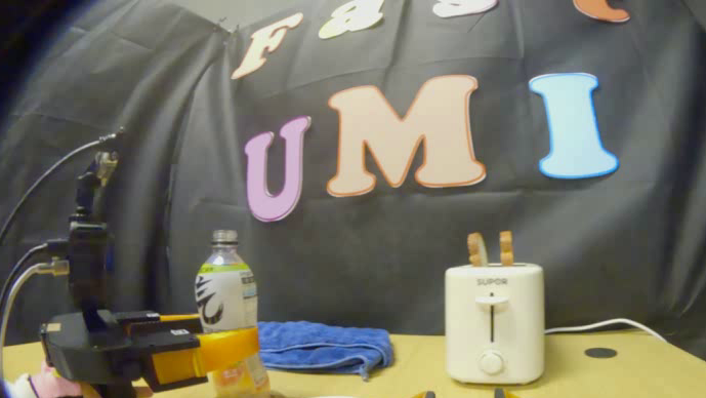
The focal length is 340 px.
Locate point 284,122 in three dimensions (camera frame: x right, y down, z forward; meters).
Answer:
(-0.224, -0.267, 0.989)

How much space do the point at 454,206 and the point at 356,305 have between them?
0.361 metres

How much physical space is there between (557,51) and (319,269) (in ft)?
2.933

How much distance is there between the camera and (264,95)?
1.085 meters

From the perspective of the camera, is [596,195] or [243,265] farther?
[596,195]

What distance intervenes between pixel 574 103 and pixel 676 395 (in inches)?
27.54

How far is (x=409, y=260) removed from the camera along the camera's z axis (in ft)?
2.405

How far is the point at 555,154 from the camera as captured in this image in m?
0.607

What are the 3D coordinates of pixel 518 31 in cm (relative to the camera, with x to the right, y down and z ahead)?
(39.4, -56.5, 74.0)

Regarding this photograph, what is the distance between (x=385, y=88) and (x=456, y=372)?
78.3 centimetres

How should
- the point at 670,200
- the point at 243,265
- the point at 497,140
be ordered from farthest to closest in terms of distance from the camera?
1. the point at 497,140
2. the point at 670,200
3. the point at 243,265

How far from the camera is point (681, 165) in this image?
0.414 m

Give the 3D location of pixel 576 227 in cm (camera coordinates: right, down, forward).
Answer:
(43.7, 5.0, 54.1)

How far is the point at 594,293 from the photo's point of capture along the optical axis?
1.602ft

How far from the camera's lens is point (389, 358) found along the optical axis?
467mm

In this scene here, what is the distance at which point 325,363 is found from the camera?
429 millimetres

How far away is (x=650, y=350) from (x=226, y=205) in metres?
1.176

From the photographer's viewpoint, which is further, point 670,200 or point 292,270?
point 292,270

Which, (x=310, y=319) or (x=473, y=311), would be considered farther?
(x=310, y=319)

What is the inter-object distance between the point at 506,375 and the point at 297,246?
663 millimetres

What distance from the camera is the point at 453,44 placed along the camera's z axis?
2.679 ft

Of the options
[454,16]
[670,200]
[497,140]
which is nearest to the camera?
[670,200]

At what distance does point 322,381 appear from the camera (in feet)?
1.302
